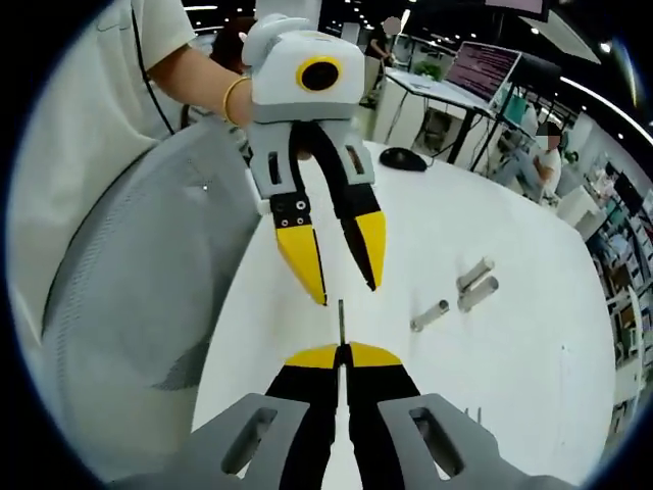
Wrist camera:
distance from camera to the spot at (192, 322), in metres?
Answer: 0.216m
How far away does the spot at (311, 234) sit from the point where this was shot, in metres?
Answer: 0.119m
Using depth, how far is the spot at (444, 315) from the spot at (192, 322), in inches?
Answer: 12.6in
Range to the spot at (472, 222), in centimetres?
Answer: 36.0cm
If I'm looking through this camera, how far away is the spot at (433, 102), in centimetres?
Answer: 138.3cm
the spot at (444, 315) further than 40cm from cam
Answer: no
